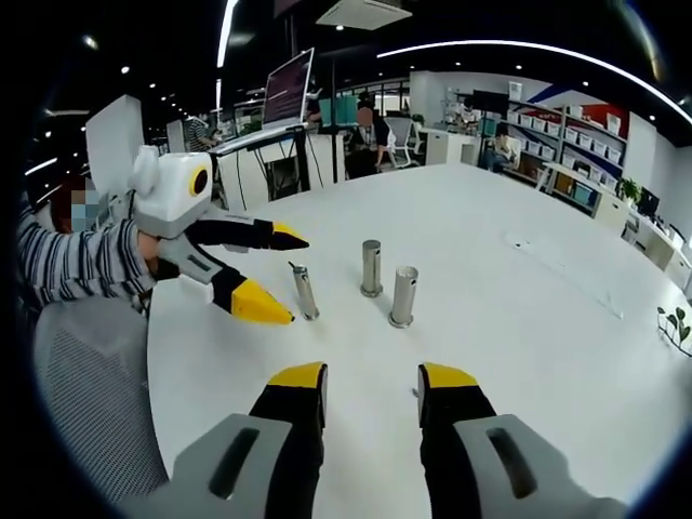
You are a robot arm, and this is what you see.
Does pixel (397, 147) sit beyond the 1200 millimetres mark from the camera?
Yes.
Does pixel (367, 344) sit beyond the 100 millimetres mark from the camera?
Yes.
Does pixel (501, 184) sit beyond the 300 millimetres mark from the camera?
Yes.
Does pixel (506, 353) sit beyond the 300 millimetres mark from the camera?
No.
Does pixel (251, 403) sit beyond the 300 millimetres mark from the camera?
No.
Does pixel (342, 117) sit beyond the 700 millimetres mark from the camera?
Yes.
